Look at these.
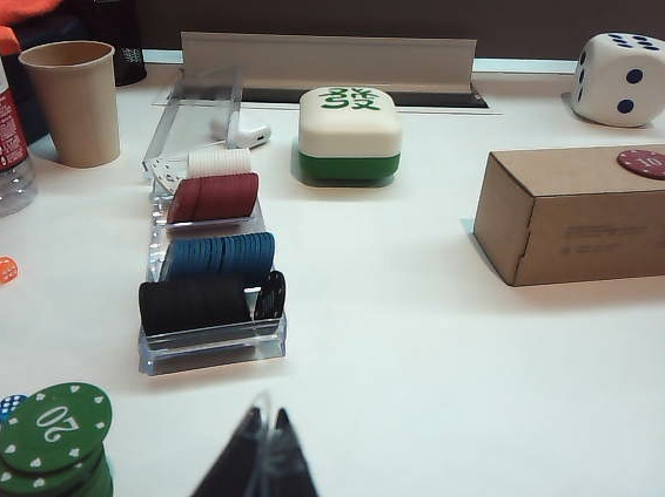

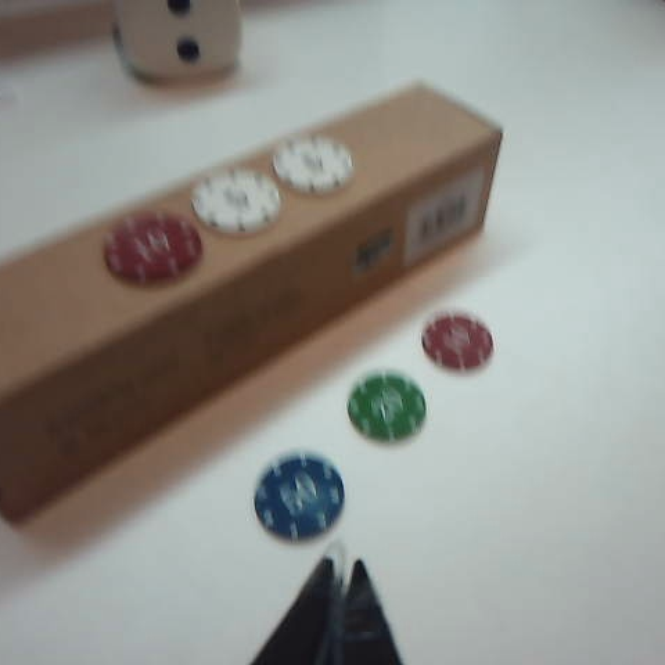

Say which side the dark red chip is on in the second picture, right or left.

left

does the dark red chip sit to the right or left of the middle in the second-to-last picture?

right

